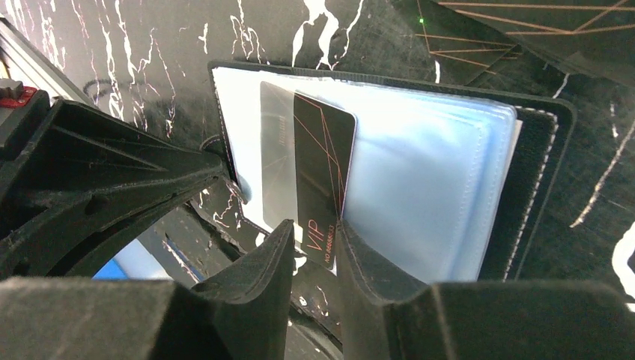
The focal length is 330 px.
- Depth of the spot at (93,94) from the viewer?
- 321 millimeters.
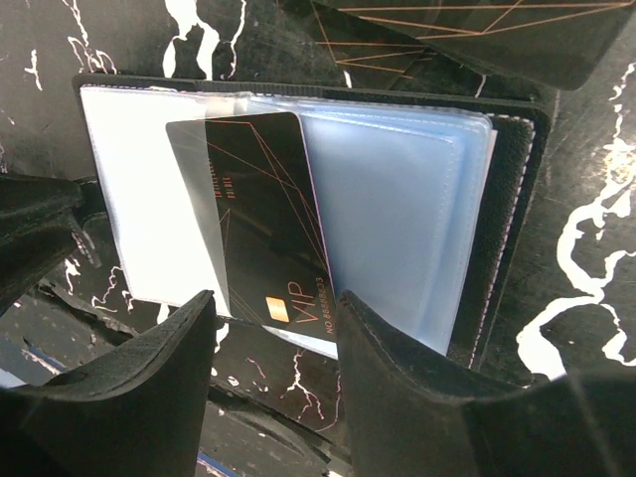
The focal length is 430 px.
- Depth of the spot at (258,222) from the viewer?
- 144 millimeters.
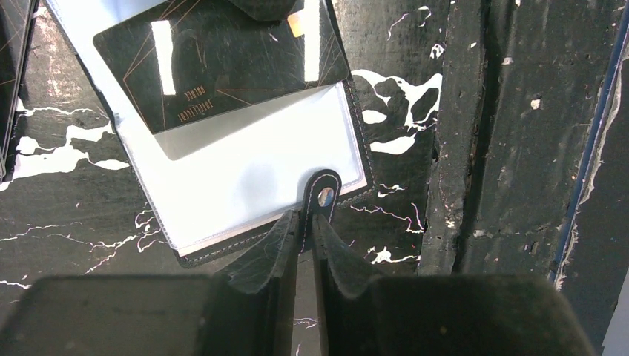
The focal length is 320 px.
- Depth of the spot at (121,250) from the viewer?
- 155 millimeters.
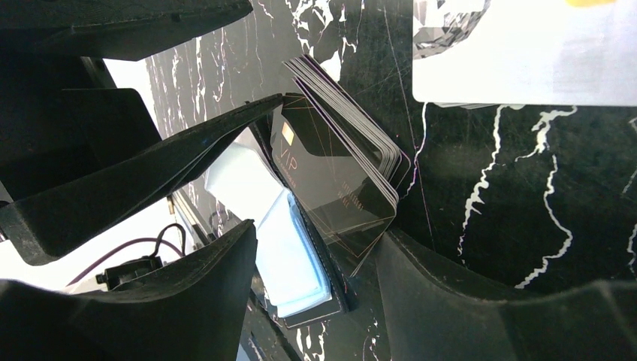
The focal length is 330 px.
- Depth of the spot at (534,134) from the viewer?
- 89 millimeters.
